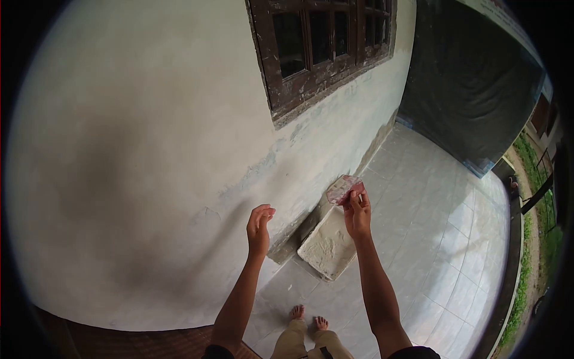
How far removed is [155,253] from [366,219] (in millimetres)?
573

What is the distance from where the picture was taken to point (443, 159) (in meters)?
1.826

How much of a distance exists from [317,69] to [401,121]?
2.303 metres

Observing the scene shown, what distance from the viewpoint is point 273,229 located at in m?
0.823

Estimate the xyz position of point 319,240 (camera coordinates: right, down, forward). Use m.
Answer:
(0.192, 0.331, 1.029)

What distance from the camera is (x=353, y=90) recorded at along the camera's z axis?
0.672m

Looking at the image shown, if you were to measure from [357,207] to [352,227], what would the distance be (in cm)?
6.3

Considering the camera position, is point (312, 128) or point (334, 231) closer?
point (312, 128)

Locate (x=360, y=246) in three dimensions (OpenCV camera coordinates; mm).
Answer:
(190, 159, 425)

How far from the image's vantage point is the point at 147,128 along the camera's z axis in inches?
9.96

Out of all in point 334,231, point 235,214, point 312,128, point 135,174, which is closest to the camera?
point 135,174

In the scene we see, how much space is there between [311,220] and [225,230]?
0.794 meters

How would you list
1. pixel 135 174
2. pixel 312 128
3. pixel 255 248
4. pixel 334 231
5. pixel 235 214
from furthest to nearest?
pixel 334 231 > pixel 312 128 > pixel 235 214 > pixel 255 248 > pixel 135 174

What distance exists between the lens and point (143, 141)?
0.256 m

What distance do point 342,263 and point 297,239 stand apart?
1.381 ft

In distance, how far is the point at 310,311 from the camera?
1.136 metres

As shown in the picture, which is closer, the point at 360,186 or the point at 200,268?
the point at 360,186

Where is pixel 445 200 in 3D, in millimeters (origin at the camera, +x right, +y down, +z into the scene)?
(1848, 186, 1527)

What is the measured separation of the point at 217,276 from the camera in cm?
66.9

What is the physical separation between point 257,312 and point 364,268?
121.5cm

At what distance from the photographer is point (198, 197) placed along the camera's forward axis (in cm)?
38.6

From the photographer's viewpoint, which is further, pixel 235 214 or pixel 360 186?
pixel 235 214

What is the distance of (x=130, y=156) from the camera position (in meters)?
0.254
